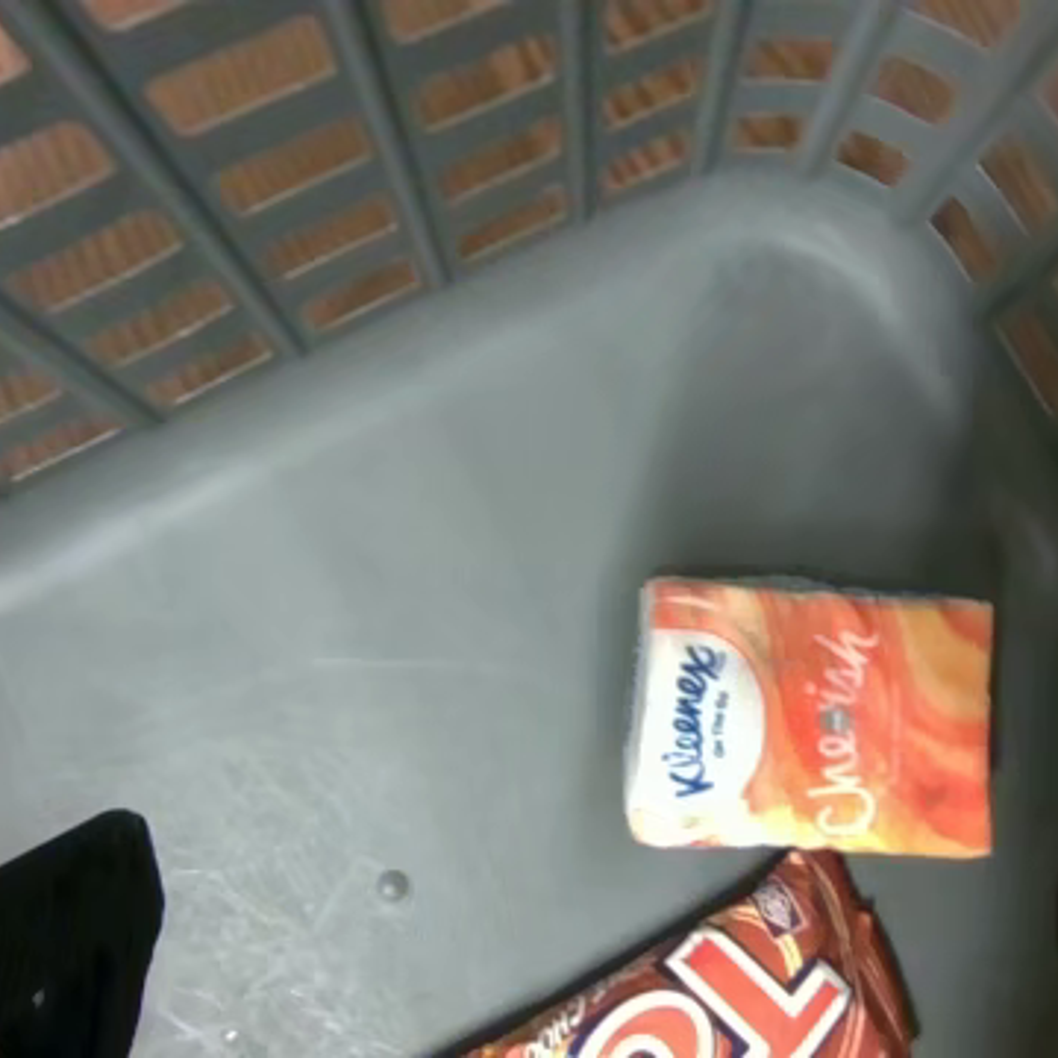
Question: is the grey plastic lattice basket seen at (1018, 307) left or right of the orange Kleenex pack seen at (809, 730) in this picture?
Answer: right

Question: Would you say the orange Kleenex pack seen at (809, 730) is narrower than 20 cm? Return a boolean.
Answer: true

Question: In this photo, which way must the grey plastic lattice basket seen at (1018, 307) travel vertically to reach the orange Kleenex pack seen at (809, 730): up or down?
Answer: down

